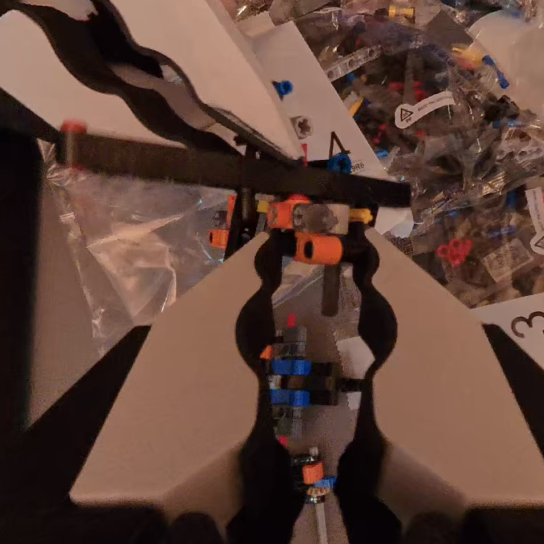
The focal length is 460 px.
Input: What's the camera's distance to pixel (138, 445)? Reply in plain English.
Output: I'd say 7.2 cm.
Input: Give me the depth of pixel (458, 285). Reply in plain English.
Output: It's roughly 25.7 cm from the lens.
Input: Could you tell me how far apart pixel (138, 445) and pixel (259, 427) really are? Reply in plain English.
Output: Close to 1.8 cm.
